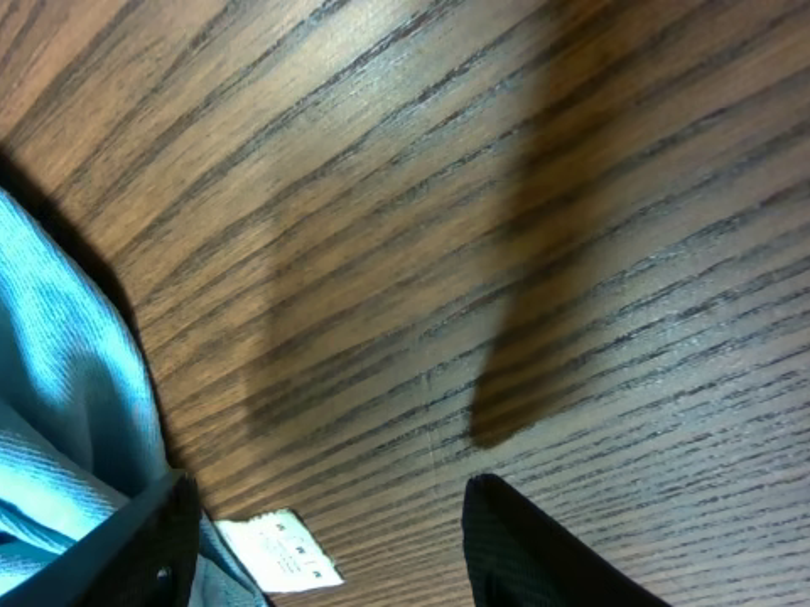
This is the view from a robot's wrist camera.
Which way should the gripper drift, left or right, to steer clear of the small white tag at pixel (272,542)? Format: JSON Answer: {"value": "right"}
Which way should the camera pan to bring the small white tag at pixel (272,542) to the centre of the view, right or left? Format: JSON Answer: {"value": "left"}
